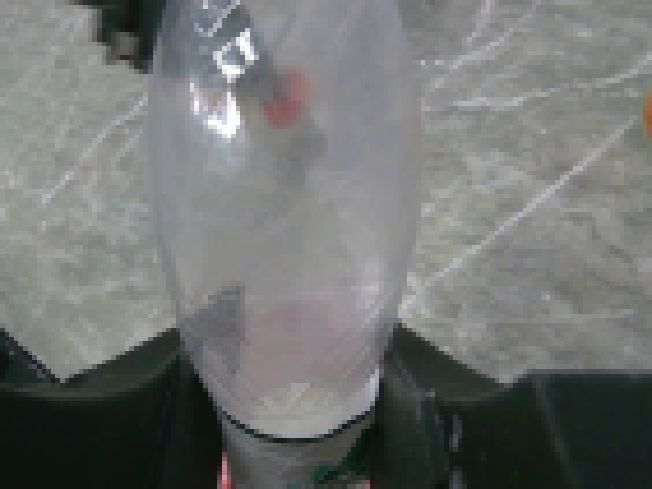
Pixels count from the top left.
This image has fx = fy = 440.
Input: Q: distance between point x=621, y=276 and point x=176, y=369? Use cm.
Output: It comes to 27.2 cm.
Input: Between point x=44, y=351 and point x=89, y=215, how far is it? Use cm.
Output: I'd say 12.7 cm.
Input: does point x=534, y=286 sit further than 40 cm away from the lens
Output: No.
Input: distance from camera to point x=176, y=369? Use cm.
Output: About 8.5 cm from the camera.
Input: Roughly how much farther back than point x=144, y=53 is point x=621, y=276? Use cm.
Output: 6.3 cm, approximately.
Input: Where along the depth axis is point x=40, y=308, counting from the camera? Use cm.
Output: It's 39.1 cm away.
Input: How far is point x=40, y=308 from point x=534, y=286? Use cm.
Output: It comes to 40.6 cm.
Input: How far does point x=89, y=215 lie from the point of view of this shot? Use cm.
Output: 38.8 cm or so.
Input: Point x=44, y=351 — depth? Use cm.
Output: The camera is 38.3 cm from point x=44, y=351.
